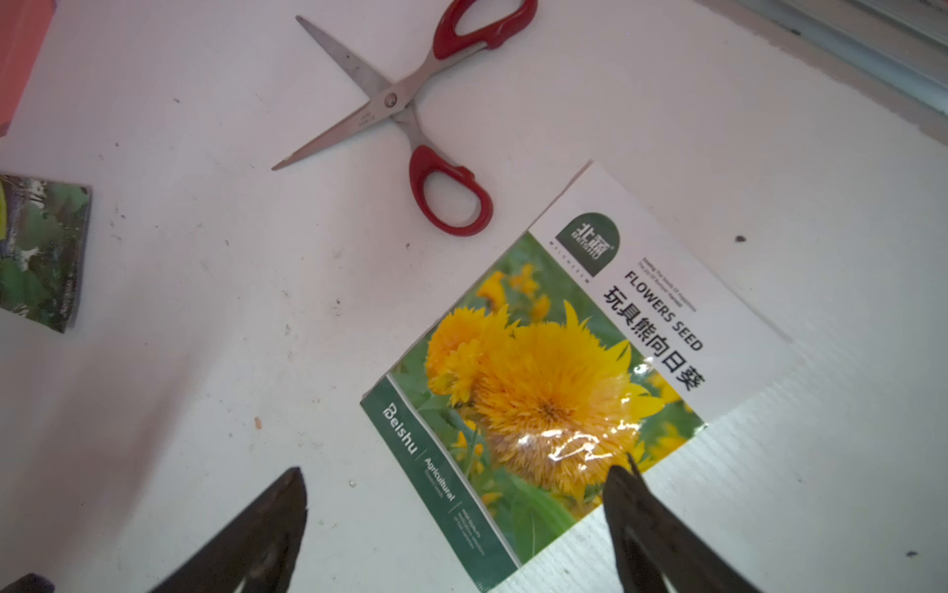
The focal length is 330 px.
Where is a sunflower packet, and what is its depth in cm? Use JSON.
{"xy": [597, 349], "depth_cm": 15.8}
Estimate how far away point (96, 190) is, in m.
0.276
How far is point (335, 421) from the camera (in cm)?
20.4
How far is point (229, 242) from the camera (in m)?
0.231
